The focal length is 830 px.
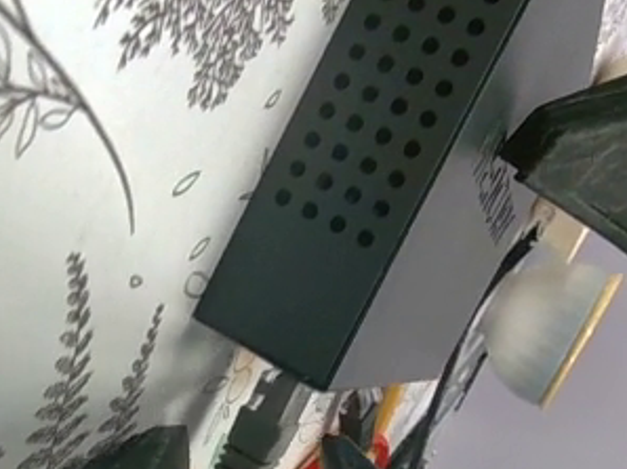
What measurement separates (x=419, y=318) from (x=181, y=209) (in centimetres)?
7.3

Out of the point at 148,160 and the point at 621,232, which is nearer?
the point at 148,160

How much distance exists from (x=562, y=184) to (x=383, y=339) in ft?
0.170

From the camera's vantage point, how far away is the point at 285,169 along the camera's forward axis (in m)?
0.132

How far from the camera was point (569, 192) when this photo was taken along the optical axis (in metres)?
0.173

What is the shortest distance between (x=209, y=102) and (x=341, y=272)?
0.118ft

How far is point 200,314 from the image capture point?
0.132 metres

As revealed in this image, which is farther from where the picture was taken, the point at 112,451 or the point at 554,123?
the point at 554,123

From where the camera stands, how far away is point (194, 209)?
0.117 m

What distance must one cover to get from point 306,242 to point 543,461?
2.439 ft

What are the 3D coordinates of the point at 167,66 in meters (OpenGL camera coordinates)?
(-0.017, 0.019, -0.095)

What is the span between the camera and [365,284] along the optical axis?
0.129 metres

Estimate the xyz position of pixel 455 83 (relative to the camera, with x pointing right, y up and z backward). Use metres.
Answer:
(0.021, 0.022, -0.130)

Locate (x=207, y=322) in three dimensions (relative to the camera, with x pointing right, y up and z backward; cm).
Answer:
(-1.7, -1.4, -13.2)

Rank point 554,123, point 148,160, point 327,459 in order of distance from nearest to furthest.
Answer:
point 148,160 < point 327,459 < point 554,123

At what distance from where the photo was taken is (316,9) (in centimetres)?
12.5

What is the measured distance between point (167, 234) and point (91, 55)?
1.39 inches

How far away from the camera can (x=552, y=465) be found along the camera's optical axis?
2.628 ft

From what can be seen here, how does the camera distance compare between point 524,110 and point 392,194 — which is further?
point 524,110

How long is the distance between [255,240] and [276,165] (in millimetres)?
12

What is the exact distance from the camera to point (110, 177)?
9.4 centimetres

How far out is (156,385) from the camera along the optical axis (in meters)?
0.131

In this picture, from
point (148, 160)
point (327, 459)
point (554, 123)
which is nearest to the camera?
point (148, 160)
